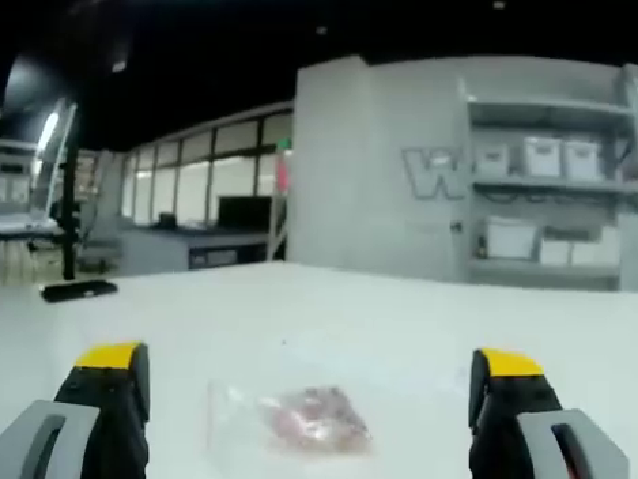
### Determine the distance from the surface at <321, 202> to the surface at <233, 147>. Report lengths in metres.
1.93 metres

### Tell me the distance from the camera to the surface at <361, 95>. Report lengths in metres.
3.34 metres

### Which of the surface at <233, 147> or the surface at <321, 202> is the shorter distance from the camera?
the surface at <321, 202>

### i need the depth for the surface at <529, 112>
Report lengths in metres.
1.96 metres

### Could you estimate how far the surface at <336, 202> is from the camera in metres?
3.51 metres

